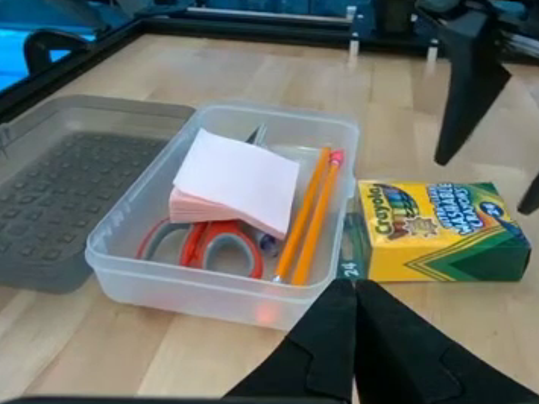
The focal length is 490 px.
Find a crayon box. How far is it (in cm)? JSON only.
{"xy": [441, 231], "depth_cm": 30.2}
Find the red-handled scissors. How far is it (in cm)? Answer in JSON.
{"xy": [210, 236], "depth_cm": 30.3}
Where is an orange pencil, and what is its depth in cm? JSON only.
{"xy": [295, 237], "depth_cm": 31.2}
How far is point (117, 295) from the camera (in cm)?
26.7
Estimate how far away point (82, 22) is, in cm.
293.7
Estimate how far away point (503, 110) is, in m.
0.545
